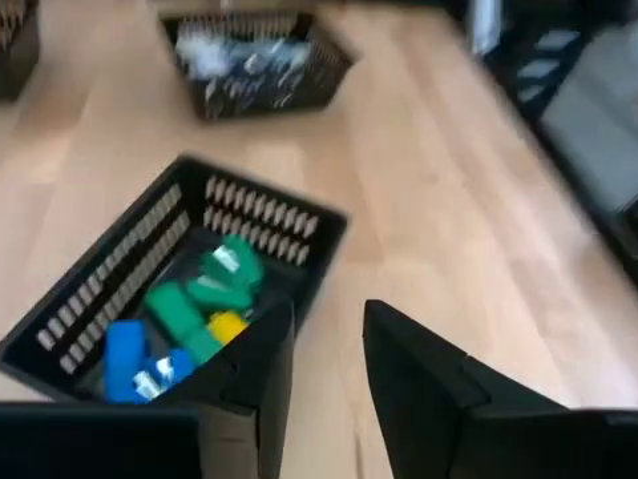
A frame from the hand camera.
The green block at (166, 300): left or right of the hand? left
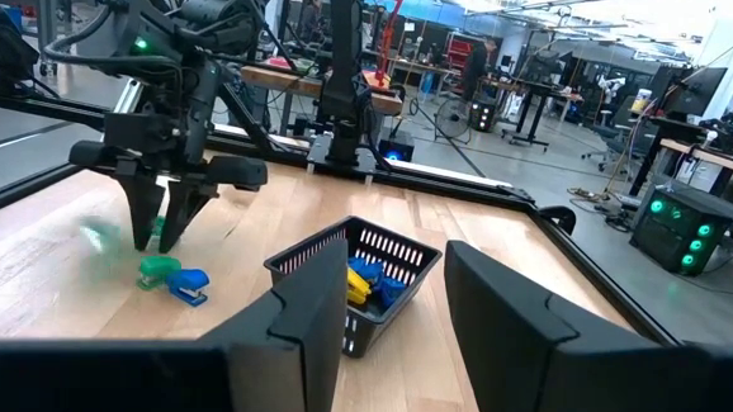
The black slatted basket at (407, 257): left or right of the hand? right
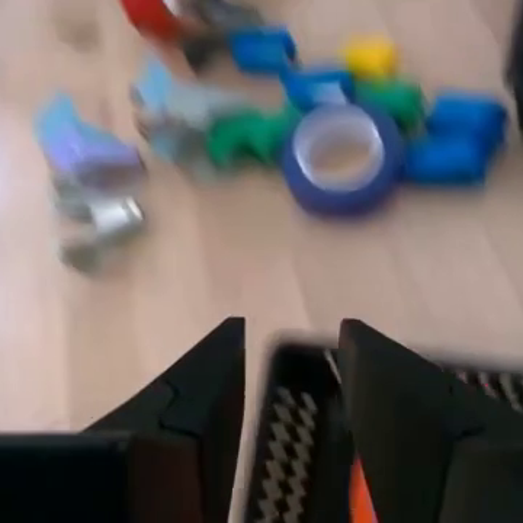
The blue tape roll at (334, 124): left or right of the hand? right
